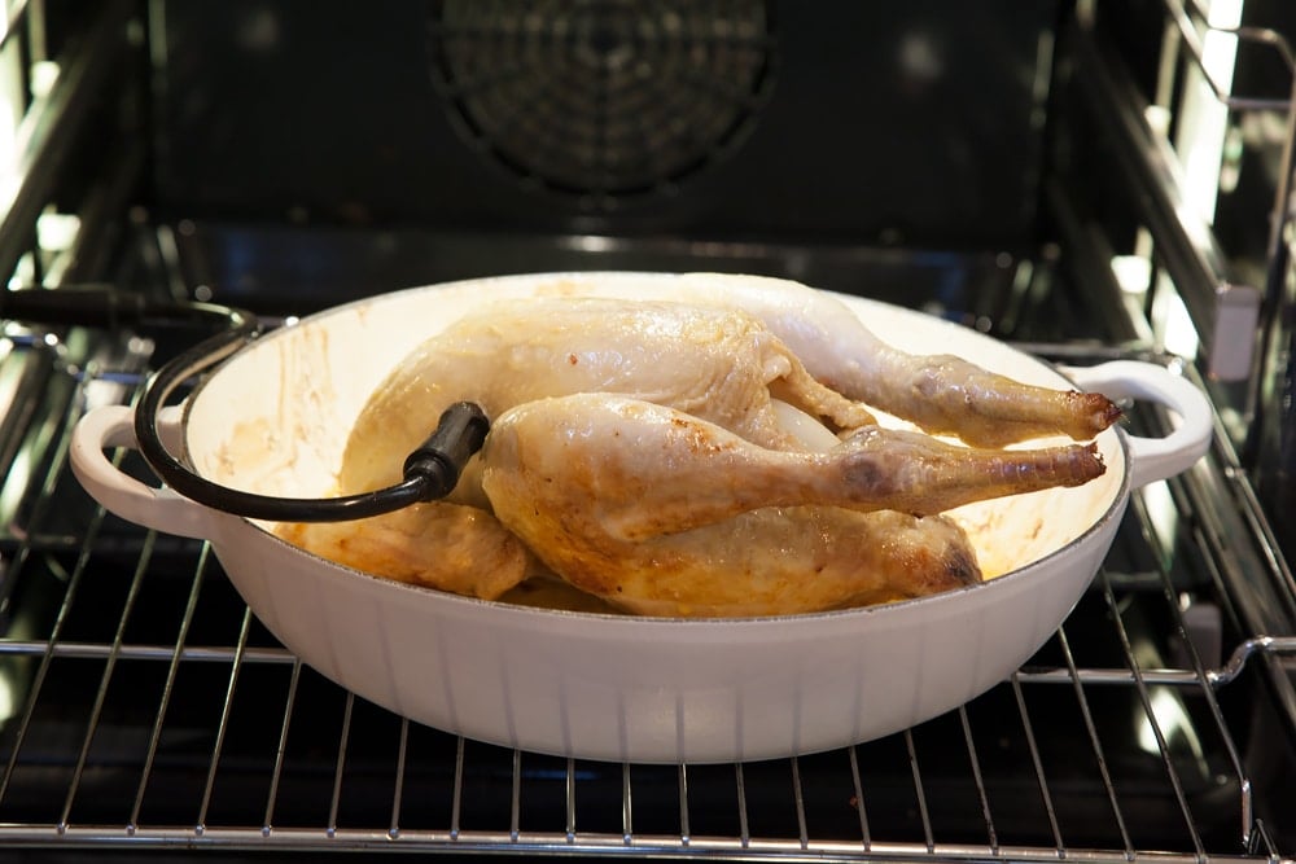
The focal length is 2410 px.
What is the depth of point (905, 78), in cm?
104.3
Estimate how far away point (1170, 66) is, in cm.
97.9
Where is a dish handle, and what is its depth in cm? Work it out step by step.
Location: (1165, 395)
Opposite edges: (1108, 363), (1196, 460)
Apparent size = sqrt((1196 - 1108)^2 + (460 - 363)^2) = 131 px
Real size: about 4.3 cm
Depth = focal length * real size / apparent size = 2410 * 4.3 / 131 = 79.1 cm
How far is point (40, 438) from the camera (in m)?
0.897
